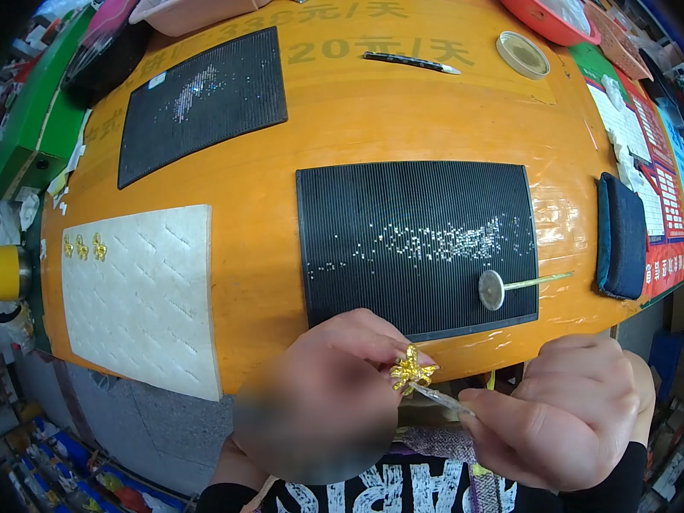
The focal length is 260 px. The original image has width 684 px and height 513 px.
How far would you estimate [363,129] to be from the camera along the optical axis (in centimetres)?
19.6

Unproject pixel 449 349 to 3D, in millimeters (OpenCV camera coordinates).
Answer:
(87, 75, 191)

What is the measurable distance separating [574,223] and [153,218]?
1.315 ft

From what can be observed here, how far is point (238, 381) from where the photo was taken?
197 millimetres

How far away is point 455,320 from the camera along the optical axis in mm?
188

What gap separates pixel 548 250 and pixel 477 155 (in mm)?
109

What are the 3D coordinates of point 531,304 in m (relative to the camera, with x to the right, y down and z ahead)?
(0.165, 0.040, 0.183)

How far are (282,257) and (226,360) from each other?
0.334ft

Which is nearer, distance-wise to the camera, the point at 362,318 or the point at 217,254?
the point at 362,318

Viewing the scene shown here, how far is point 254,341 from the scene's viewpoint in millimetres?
196

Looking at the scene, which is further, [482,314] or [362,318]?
[482,314]

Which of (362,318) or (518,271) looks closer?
(362,318)

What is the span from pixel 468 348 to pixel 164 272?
10.42 inches

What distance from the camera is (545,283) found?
18.9 cm

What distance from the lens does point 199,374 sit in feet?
0.616

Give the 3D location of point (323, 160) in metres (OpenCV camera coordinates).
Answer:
(-0.015, -0.075, 0.196)

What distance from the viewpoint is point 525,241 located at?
184 mm

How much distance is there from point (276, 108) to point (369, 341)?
194mm

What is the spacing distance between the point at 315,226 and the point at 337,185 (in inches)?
1.37

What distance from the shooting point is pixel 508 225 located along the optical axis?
18.5 centimetres

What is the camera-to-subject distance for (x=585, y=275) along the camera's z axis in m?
0.185
